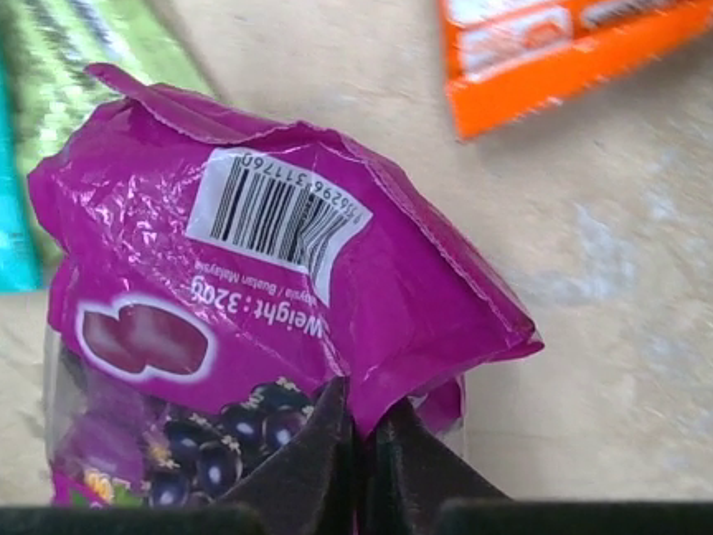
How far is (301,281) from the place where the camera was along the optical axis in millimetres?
146

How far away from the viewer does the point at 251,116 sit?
164 mm

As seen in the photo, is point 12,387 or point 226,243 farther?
point 12,387

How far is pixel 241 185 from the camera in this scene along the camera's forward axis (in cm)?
14.7

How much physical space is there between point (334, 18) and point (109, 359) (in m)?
0.12

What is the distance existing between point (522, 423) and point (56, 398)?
0.15 metres

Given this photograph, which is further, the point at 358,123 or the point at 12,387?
the point at 12,387

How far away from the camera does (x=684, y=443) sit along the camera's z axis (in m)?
0.21

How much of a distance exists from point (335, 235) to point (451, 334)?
0.03 m

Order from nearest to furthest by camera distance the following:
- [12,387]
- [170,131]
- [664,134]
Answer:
[170,131]
[664,134]
[12,387]

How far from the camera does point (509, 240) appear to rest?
210mm

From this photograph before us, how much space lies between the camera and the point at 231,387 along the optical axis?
15.4 cm

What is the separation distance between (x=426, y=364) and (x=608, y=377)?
122 mm

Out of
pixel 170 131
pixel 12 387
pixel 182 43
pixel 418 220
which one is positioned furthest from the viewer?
pixel 12 387

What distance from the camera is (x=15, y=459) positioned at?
27.9 centimetres

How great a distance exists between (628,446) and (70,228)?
0.19 m

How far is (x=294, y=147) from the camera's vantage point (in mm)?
147

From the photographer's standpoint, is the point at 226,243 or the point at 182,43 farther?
the point at 182,43

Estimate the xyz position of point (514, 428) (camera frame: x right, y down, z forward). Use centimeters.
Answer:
(5.6, 5.8, 22.7)

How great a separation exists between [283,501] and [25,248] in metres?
0.18

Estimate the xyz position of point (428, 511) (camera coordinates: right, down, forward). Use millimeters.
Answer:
(8, 28, 73)

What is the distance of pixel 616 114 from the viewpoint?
194 millimetres

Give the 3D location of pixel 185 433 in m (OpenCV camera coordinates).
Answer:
(-0.043, 0.042, 0.163)
